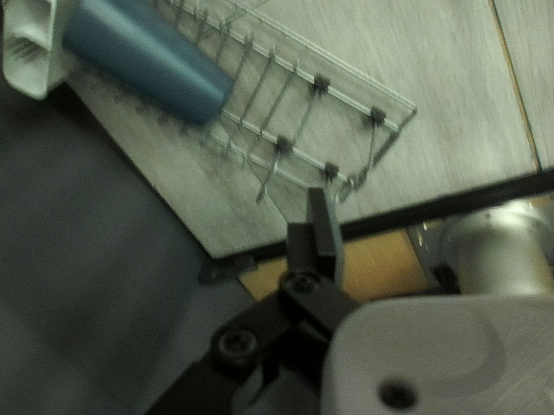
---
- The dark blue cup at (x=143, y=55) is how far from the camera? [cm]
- roughly 37.4 cm
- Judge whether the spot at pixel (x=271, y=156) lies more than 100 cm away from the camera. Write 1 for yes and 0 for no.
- 0
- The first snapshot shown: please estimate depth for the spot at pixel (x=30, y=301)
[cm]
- roughly 44.1 cm
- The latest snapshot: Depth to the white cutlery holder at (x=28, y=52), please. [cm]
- roughly 37.4 cm
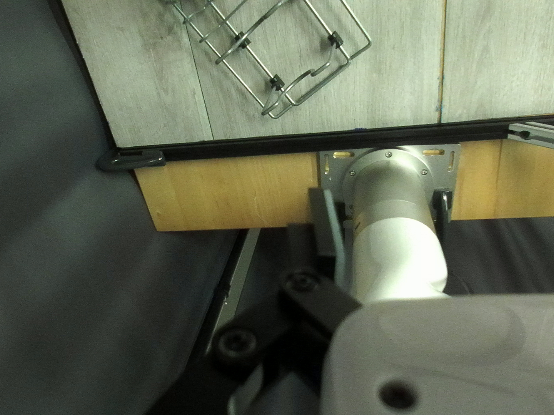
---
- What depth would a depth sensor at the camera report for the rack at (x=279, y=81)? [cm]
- roughly 53.6 cm
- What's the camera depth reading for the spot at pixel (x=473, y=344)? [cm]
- roughly 7.2 cm
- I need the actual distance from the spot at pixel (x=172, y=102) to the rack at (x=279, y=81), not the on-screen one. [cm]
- roughly 15.7 cm
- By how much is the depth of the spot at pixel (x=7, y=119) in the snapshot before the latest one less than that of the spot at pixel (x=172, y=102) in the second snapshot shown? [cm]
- 7.7 cm
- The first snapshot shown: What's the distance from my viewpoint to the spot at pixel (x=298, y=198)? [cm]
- roughly 55.7 cm
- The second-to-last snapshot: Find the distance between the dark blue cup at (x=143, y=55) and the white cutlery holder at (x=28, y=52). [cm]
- roughly 10.4 cm
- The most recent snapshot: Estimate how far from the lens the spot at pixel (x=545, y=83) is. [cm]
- roughly 49.2 cm
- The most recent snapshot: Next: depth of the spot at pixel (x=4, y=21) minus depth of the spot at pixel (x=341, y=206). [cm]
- roughly -13.1 cm
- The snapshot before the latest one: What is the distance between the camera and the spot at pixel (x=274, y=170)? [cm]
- roughly 53.5 cm
